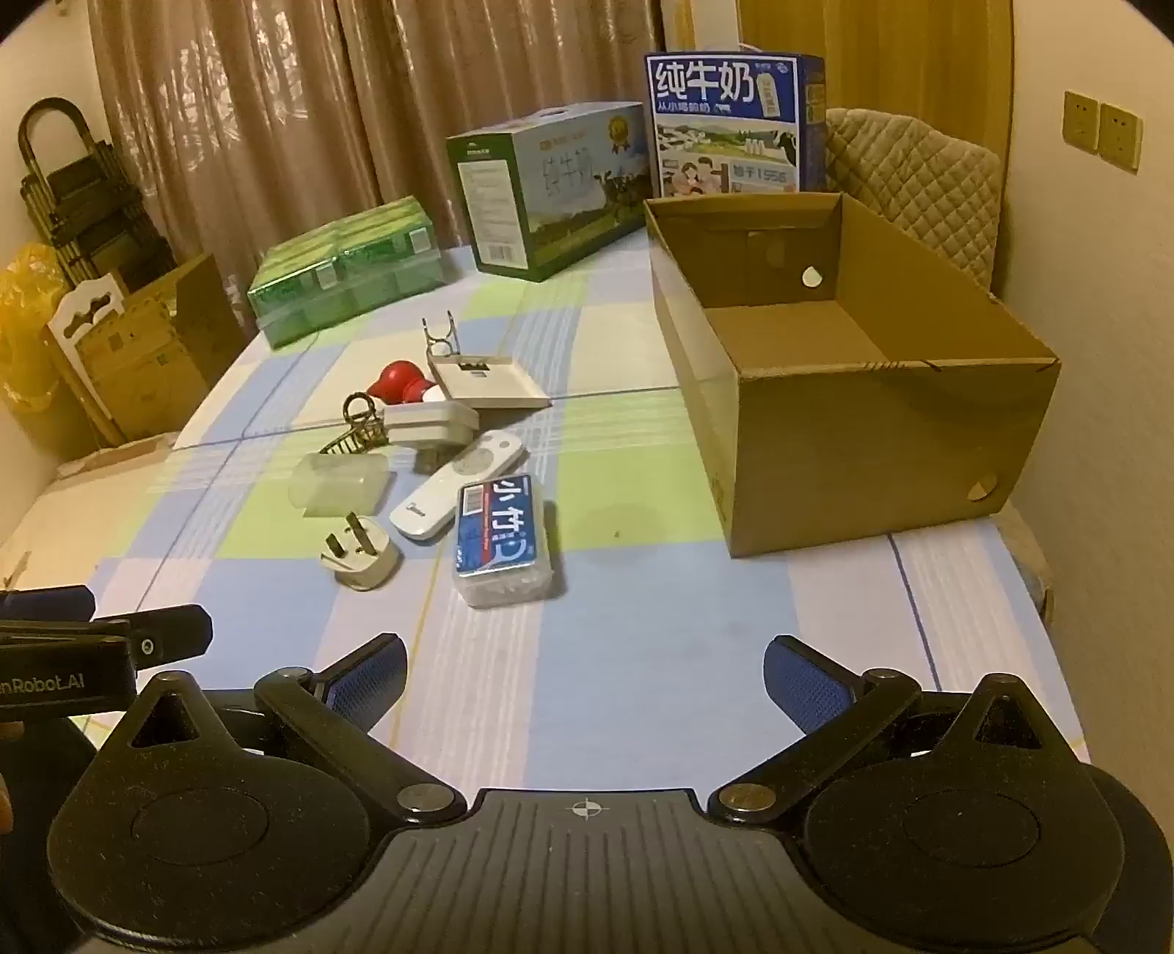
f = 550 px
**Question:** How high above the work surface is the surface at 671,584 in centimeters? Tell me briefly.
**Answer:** It's 0.0 centimeters up.

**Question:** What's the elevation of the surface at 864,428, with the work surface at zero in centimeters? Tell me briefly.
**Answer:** Its height is 9.3 centimeters.

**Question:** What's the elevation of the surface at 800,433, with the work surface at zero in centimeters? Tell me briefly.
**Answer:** Its height is 9.3 centimeters.

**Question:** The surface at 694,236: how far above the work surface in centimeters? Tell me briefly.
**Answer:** Its height is 8.7 centimeters.

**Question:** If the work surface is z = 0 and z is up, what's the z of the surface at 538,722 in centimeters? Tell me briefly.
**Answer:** It's 0.0 centimeters up.

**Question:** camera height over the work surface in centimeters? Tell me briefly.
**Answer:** It's 26.6 centimeters up.

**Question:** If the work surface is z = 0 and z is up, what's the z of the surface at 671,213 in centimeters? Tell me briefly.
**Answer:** Its height is 11.3 centimeters.

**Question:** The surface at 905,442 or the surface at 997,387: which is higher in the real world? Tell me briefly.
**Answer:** It's the surface at 997,387.

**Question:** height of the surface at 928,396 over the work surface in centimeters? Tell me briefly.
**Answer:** Its height is 11.0 centimeters.

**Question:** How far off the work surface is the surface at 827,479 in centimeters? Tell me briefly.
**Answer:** Its height is 5.9 centimeters.

